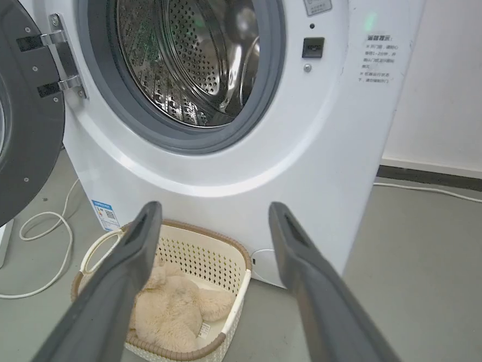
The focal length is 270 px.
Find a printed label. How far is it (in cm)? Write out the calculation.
Location: (379, 59)
Opposite edges: (363, 56), (395, 62)
Size in pixels = √((395 − 363)² + (62 − 56)²) = 33 px
Physical size ≈ 3.2 cm
Depth = focal length × physical size / size in pixels = 270 × 3.2 / 33 = 26.2 cm
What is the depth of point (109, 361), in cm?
6.1
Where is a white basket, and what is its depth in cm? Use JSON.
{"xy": [212, 258], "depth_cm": 56.8}
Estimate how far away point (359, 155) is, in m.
0.332
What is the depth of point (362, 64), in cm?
27.6
